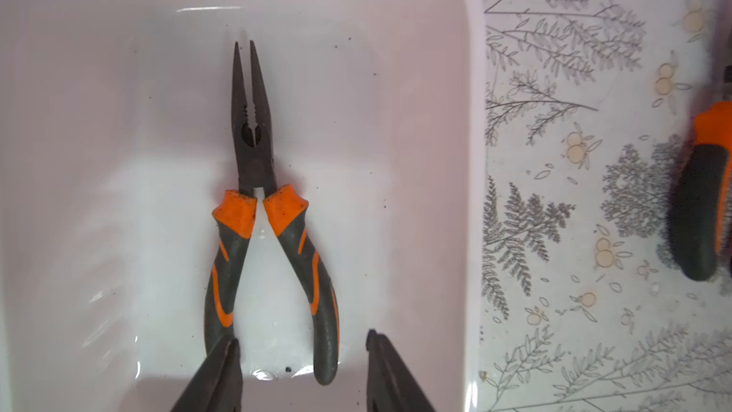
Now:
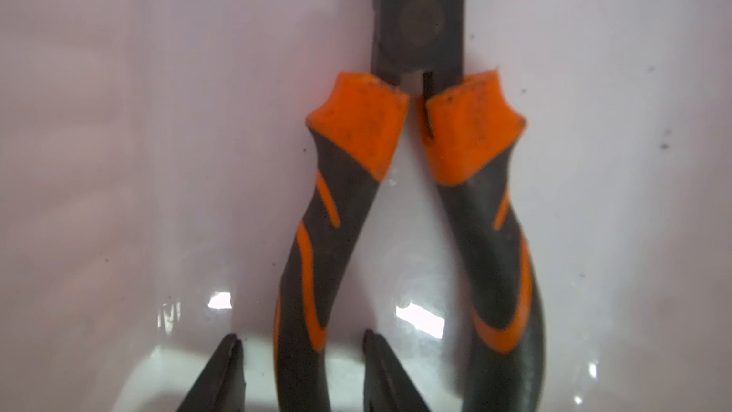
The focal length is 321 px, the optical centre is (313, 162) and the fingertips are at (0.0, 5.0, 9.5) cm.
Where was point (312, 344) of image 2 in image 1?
[222, 322]
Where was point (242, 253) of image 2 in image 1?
[178, 294]
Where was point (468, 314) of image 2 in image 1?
[302, 302]
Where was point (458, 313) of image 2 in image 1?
[298, 305]
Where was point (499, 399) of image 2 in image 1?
[317, 340]
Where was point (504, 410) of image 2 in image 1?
[320, 345]
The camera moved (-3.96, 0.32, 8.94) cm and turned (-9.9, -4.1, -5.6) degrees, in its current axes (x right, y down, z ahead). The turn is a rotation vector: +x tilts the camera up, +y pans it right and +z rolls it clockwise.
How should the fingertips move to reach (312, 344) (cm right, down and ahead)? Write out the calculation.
Match in image 1: (222, 322)
Lens distortion: small, but non-square pixels can throw off triangulation
Estimated depth ~ 7.4 cm
Right of the camera ~ 0.0 cm
Down from the camera ~ 3.9 cm
From the fingertips = (right, down, depth) - fingertips = (0.0, 3.9, 7.4) - (0.0, 5.0, 9.5) = (0.0, -1.1, -2.1) cm
Between the fingers? no
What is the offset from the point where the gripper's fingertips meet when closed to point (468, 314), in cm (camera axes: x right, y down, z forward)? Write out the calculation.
Match in image 1: (302, 302)
Lens distortion: small
Without the rotation = (302, 302) rotated by (9.9, 4.1, 5.6) degrees = (315, 239)
Parallax in x = 315 - 468 = -153 px
Pixels from centre = 315 - 313 = 2 px
Depth = (focal length * move right - pixels from centre * move ahead) / parallax = (321 * (-3.96) - 2 * 8.94) / (-153) = (-1271.16 - 17.88) / (-153) = -1289.04 / (-153) = 8.4 cm
Right of the camera ~ 4.1 cm
Down from the camera ~ 3.7 cm
From the fingertips = (right, down, depth) - fingertips = (4.1, 3.7, 8.4) - (0.0, 5.0, 9.5) = (4.1, -1.3, -1.1) cm
Between the fingers? maybe
